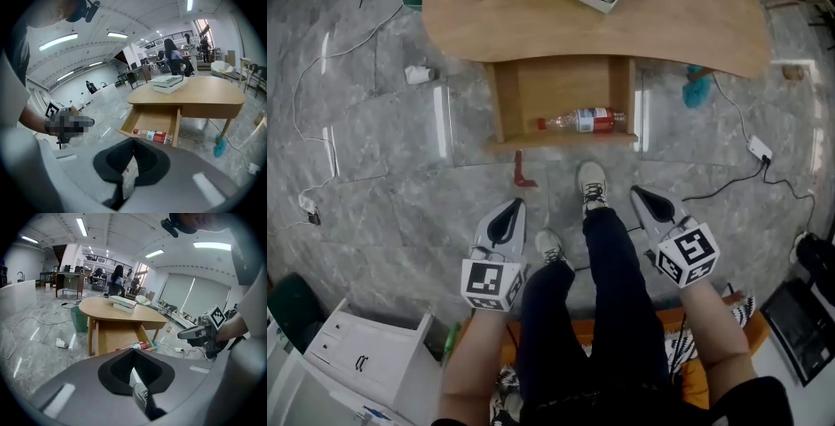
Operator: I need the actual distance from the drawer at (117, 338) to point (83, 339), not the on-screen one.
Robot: 1.8 feet
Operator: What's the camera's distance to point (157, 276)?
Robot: 13.0 feet
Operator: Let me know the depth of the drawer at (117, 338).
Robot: 1.4 feet
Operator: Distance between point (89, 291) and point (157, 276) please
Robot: 14.8 feet
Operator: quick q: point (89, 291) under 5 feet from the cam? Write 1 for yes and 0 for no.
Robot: 0
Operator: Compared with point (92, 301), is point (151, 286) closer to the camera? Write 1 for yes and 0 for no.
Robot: 0
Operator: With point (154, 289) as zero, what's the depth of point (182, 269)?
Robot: -6.2 feet
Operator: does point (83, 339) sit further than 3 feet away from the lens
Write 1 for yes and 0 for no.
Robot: 0
